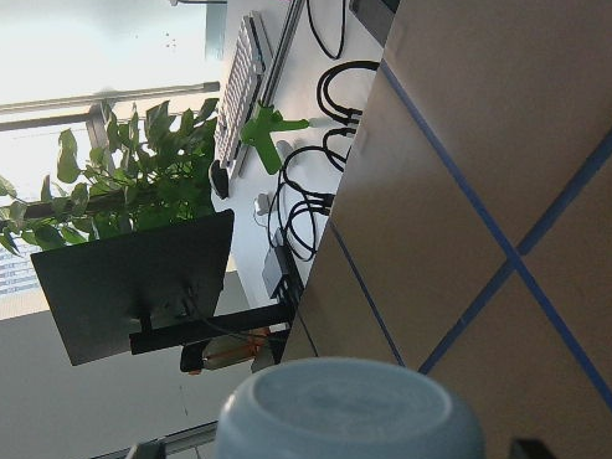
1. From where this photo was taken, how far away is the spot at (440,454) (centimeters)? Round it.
12cm
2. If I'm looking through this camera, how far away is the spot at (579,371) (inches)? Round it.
16in
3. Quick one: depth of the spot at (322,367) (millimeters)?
143mm
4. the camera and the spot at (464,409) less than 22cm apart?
yes
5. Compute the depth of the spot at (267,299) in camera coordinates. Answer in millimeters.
1328mm
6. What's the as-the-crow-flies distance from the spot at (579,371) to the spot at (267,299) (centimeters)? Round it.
97cm
